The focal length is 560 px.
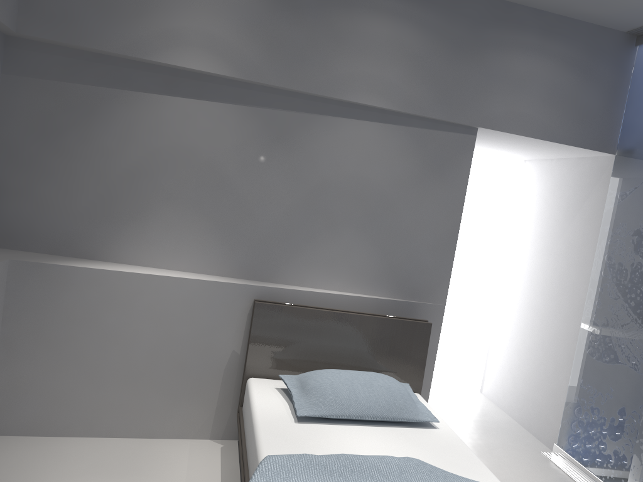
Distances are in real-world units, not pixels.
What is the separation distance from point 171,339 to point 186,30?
1.64 meters

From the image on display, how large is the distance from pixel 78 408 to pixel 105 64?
181 centimetres

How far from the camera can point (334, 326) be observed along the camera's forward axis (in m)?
3.11

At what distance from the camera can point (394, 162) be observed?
329cm

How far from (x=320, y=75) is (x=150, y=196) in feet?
3.79

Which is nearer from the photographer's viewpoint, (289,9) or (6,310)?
(6,310)

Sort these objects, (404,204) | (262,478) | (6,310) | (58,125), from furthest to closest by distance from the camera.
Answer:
1. (404,204)
2. (58,125)
3. (6,310)
4. (262,478)

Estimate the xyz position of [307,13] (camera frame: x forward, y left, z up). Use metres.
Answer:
(3.04, 0.07, 1.24)

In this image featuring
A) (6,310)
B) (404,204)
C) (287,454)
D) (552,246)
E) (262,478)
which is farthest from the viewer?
(552,246)

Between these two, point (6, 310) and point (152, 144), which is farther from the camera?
point (152, 144)

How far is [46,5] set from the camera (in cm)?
277

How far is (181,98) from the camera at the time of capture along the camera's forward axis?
3039 mm

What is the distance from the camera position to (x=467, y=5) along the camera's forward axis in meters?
3.23

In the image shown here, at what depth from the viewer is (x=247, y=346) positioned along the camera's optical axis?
3083 mm

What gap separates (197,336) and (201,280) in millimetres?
306

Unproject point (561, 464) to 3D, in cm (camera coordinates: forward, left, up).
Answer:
(355, -153, -142)

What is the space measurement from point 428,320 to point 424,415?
32.0 inches

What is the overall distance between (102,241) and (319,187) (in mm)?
1242

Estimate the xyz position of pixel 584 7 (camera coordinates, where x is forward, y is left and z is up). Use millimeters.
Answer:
(3189, -1508, 1339)

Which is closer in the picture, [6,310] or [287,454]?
[287,454]

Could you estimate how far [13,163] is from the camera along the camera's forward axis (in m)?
2.92

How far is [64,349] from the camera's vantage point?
2.84 meters

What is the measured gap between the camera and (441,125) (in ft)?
10.9
